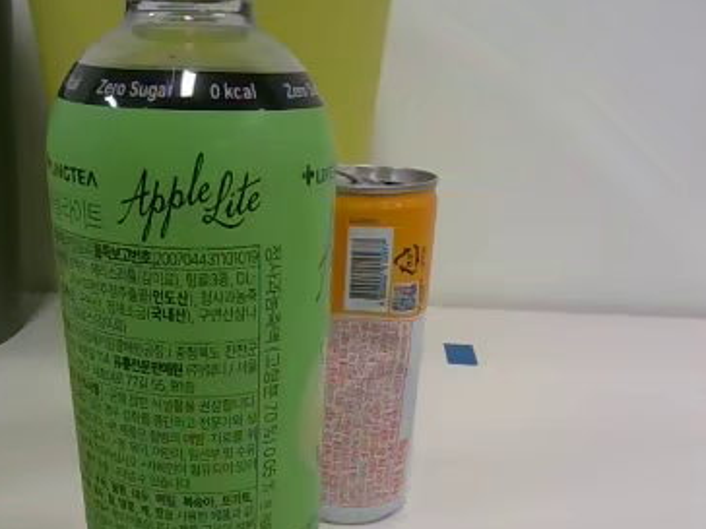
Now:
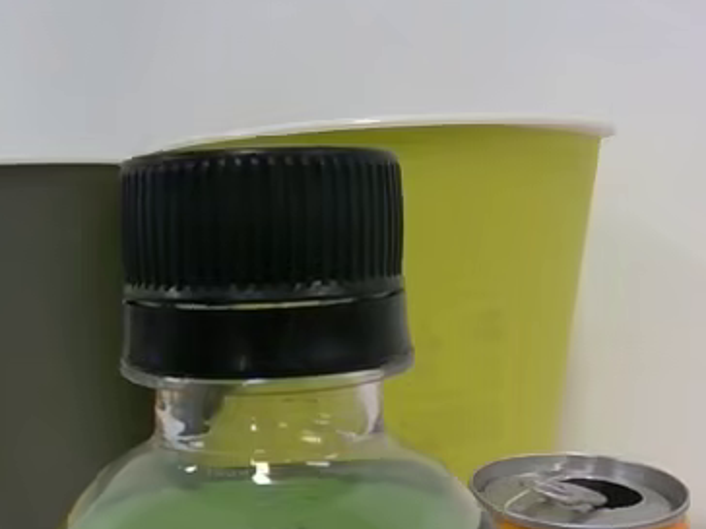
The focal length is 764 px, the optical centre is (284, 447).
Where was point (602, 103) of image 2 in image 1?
out of view
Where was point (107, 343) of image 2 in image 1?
out of view
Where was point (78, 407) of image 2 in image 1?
out of view
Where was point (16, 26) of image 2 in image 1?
out of view
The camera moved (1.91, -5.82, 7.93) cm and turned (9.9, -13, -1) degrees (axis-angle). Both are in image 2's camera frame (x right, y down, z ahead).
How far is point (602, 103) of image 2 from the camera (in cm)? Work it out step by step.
Same point in image 1: out of view, so can't triangulate
Depth ≈ 40.7 cm
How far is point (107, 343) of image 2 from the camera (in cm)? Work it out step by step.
Same point in image 1: out of view, so can't triangulate
Depth ≈ 38.2 cm
